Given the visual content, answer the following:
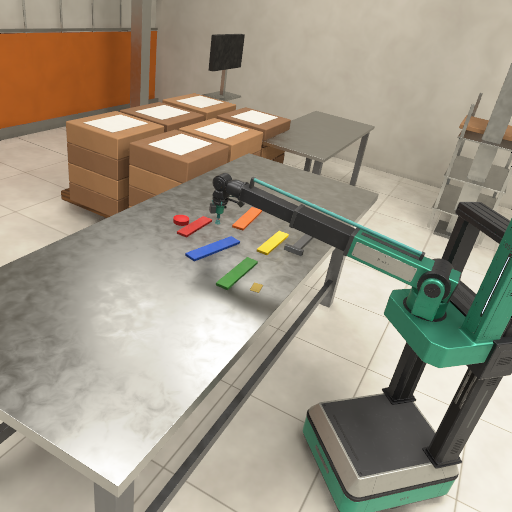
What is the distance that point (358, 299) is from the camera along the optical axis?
349.6cm

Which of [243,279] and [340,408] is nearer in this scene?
[243,279]

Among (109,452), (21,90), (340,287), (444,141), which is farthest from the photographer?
(444,141)

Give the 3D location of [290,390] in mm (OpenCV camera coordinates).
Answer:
(189, 739, 2613)

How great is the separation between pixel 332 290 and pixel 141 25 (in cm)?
401.6

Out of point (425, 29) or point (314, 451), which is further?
point (425, 29)

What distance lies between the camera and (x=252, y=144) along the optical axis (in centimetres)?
392.6

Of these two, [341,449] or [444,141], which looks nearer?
[341,449]

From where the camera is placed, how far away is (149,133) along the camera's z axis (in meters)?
3.642

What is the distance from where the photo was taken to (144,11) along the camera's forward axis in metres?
5.373

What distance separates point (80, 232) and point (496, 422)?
239.9 centimetres

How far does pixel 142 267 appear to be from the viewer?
190.7 centimetres

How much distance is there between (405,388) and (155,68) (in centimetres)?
632.8

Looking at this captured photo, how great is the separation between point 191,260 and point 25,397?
882 millimetres

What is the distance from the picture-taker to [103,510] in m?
1.370

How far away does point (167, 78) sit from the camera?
7.140m

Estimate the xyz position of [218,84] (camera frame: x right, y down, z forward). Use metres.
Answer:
(-0.535, -2.447, 6.789)

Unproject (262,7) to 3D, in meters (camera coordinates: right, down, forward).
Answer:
(0.083, -3.176, 6.080)

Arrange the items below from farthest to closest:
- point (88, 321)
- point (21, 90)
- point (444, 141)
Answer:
1. point (444, 141)
2. point (21, 90)
3. point (88, 321)

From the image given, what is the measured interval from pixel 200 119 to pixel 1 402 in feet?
11.025

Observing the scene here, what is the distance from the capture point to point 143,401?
1.330m

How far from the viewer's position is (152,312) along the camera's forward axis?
1672mm

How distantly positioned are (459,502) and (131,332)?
170.6cm
